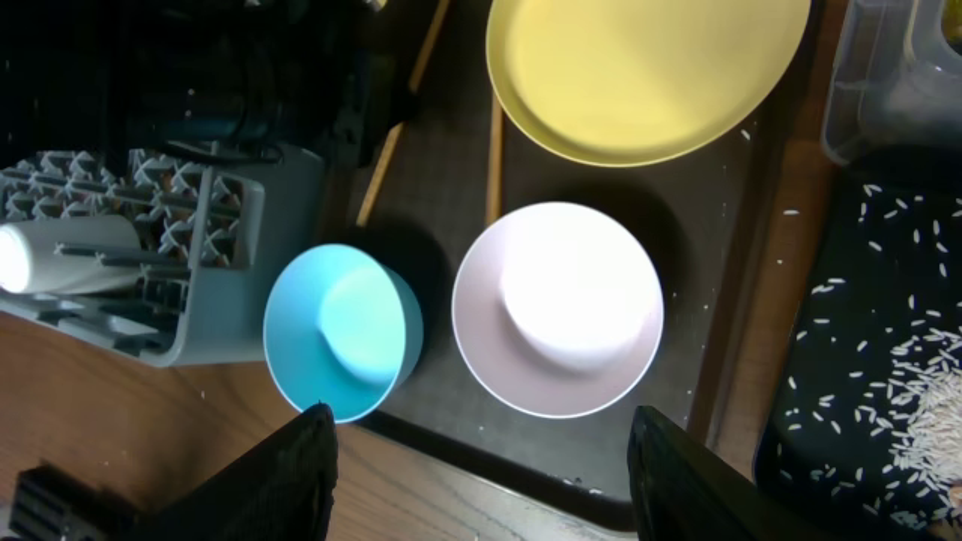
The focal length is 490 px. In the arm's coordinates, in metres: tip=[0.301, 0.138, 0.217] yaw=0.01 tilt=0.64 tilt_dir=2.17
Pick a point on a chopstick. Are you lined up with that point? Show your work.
Chopstick: at (418, 69)
Where the gripper would land if lowered straight down: (614, 358)
Gap right in the picture ≈ -0.140 m
Gap up in the picture ≈ 0.210 m
Picture right, in the arm's axes = (cos(yaw), sin(yaw)) = (cos(0.01), sin(0.01)) = (1.000, 0.010)
Picture up, in the arm's axes = (-sin(yaw), cos(yaw)) = (-0.010, 1.000)
Move = gap right * picture right + gap up * picture up = -0.140 * (1.000, 0.010) + 0.210 * (-0.010, 1.000) = (-0.142, 0.209) m
Target = tip + move = (0.301, 0.138) + (-0.142, 0.209) = (0.159, 0.347) m
Distance to move = sqrt((-0.142)^2 + 0.209^2) = 0.253 m
Lined up (within 0.02 m)? 0.253 >= 0.02, so no
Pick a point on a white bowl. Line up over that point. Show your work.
White bowl: at (556, 305)
Where the gripper would land if lowered straight down: (614, 358)
Gap right in the picture ≈ -0.036 m
Gap up in the picture ≈ 0.031 m
Picture right, in the arm's axes = (cos(yaw), sin(yaw)) = (cos(0.01), sin(0.01)) = (1.000, 0.010)
Picture up, in the arm's axes = (-sin(yaw), cos(yaw)) = (-0.010, 1.000)
Move = gap right * picture right + gap up * picture up = -0.036 * (1.000, 0.010) + 0.031 * (-0.010, 1.000) = (-0.036, 0.031) m
Target = tip + move = (0.301, 0.138) + (-0.036, 0.031) = (0.265, 0.169) m
Distance to move = sqrt((-0.036)^2 + 0.031^2) = 0.048 m
Lined up to begin with (within 0.02 m)? 0.048 >= 0.02, so no
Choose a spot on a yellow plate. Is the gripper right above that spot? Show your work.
Yellow plate: at (629, 77)
Where the gripper would land if lowered straight down: (614, 358)
Gap right in the picture ≈ 0.012 m
Gap up in the picture ≈ 0.175 m
Picture right, in the arm's axes = (cos(yaw), sin(yaw)) = (cos(0.01), sin(0.01)) = (1.000, 0.010)
Picture up, in the arm's axes = (-sin(yaw), cos(yaw)) = (-0.010, 1.000)
Move = gap right * picture right + gap up * picture up = 0.012 * (1.000, 0.010) + 0.175 * (-0.010, 1.000) = (0.010, 0.175) m
Target = tip + move = (0.301, 0.138) + (0.010, 0.175) = (0.311, 0.313) m
Distance to move = sqrt(0.010^2 + 0.175^2) = 0.175 m
Lined up (within 0.02 m)? 0.175 >= 0.02, so no
